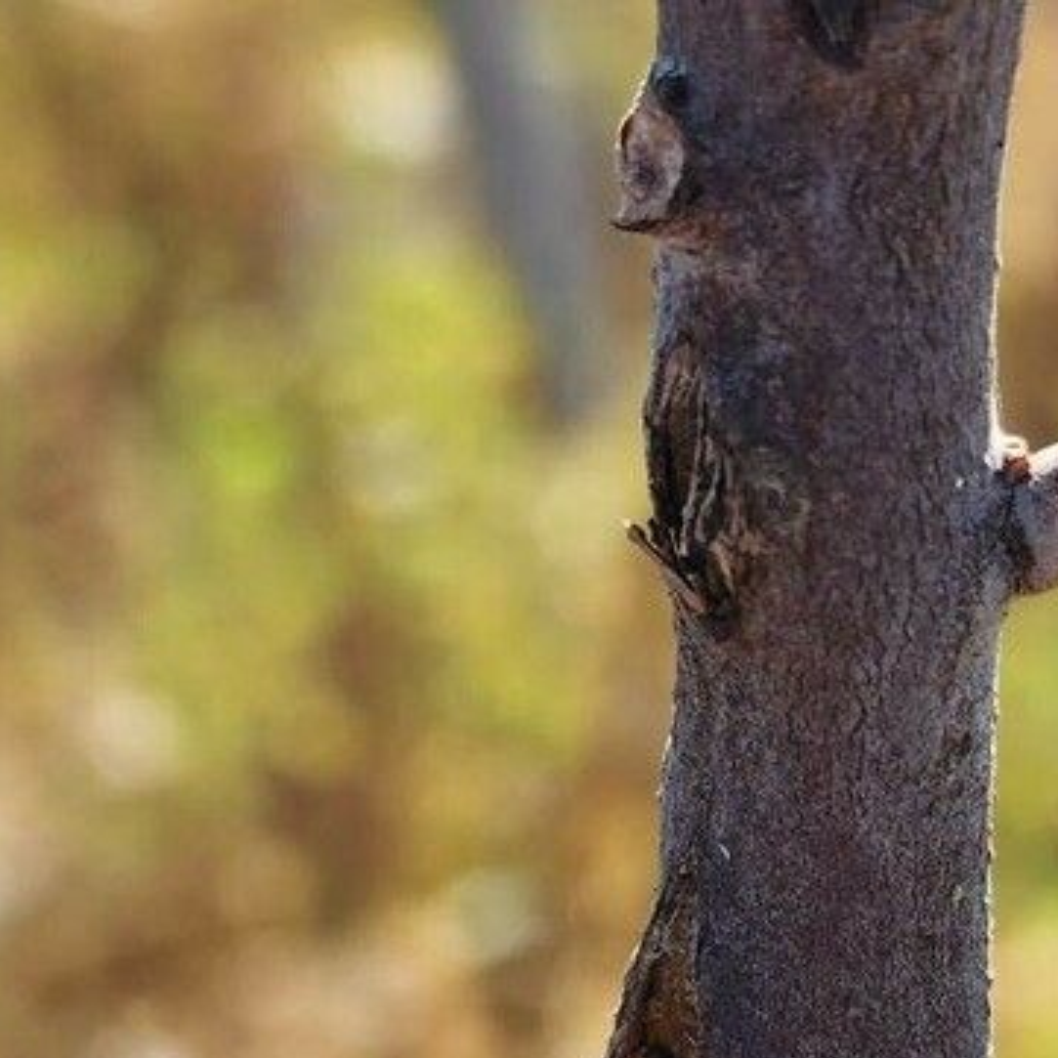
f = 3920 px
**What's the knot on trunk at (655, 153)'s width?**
5 mm.

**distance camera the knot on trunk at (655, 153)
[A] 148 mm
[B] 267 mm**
[B]

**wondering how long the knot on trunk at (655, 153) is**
11 mm.

